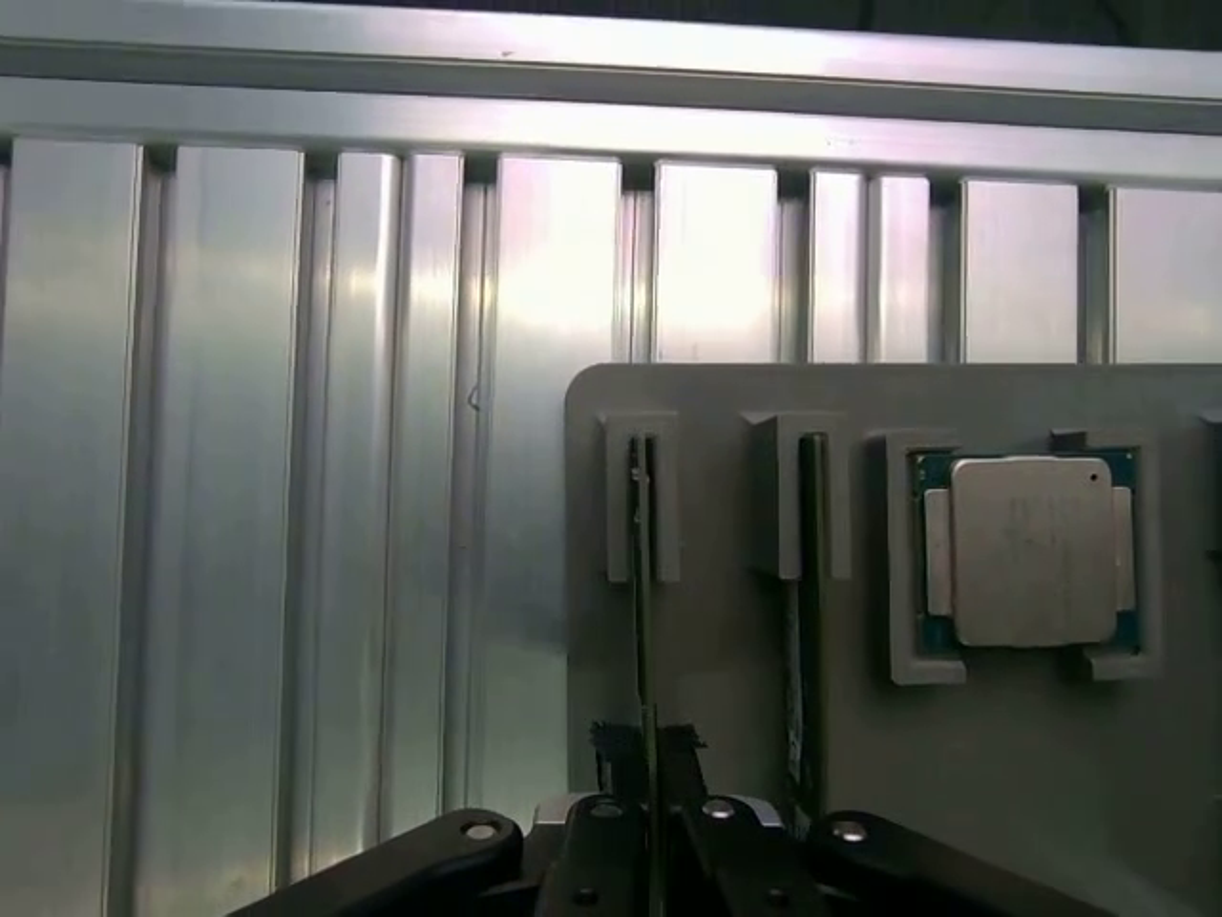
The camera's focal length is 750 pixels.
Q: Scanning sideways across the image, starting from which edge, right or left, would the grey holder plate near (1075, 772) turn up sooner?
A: right
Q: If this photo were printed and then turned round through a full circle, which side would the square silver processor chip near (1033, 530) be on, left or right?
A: right
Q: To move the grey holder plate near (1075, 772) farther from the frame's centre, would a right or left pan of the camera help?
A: left
